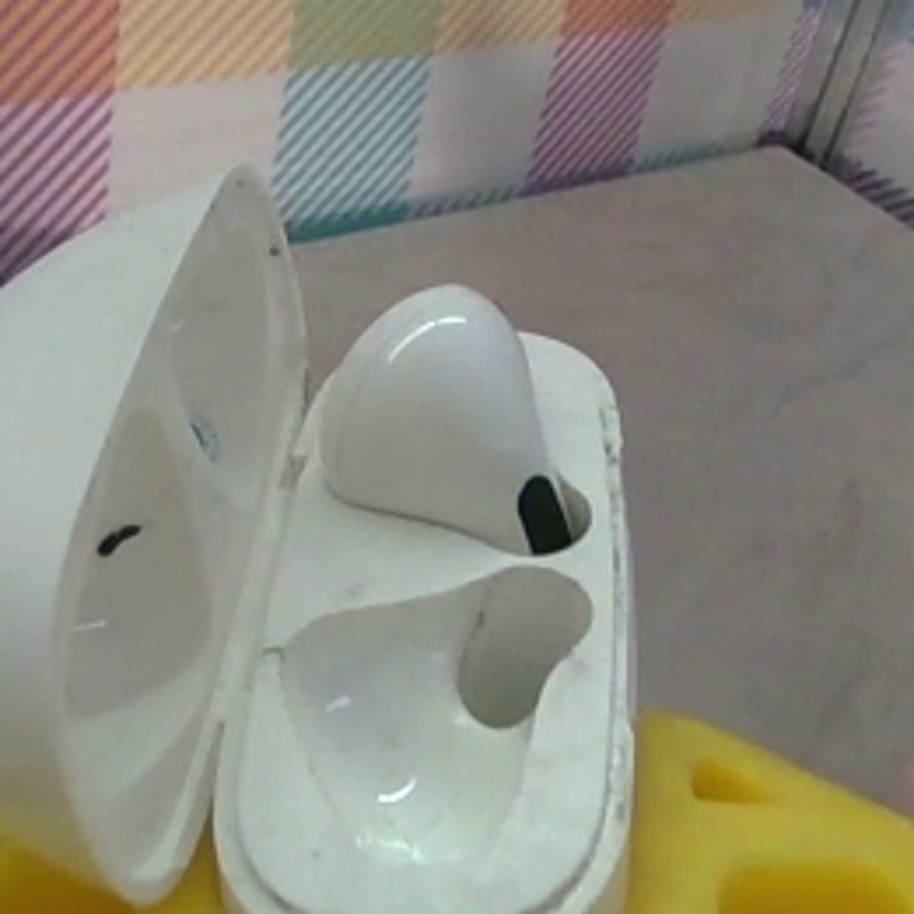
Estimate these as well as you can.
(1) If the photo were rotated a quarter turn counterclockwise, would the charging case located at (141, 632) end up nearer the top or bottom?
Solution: bottom
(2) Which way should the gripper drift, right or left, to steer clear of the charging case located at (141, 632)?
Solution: right
